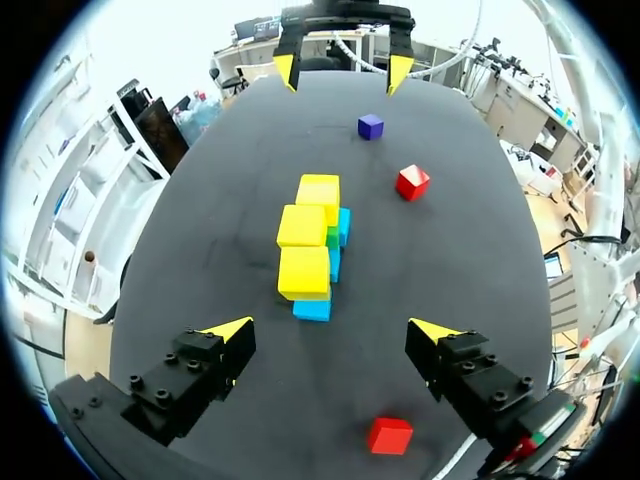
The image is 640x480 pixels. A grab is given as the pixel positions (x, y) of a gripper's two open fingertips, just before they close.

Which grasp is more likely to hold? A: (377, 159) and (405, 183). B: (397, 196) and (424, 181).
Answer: B

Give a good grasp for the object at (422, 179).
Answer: [[393, 174], [428, 201]]

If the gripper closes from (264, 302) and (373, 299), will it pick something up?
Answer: No

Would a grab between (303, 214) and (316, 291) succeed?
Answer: No

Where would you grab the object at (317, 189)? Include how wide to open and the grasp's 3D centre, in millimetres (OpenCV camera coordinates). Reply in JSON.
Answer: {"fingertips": [[278, 259], [351, 226]], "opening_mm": 67, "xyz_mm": [-12, -2, 172]}

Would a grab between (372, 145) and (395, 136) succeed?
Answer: No

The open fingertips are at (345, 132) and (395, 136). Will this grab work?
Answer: Yes

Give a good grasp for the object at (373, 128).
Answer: [[346, 131], [393, 132]]

